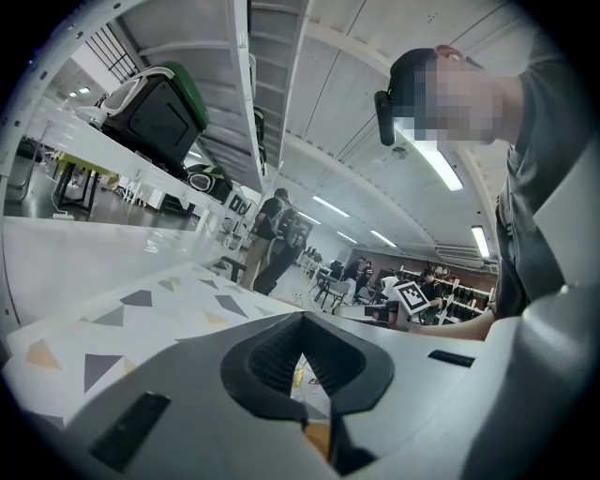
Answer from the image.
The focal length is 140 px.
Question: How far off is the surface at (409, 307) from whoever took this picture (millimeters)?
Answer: 211 millimeters

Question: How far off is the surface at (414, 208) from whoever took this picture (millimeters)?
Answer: 2641 millimeters

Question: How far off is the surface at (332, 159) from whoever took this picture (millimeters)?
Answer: 2556 millimeters

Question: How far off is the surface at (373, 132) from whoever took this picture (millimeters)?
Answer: 1607 millimeters

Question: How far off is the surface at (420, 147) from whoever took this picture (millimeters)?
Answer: 1111 millimeters

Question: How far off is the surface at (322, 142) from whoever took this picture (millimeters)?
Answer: 2313 millimeters

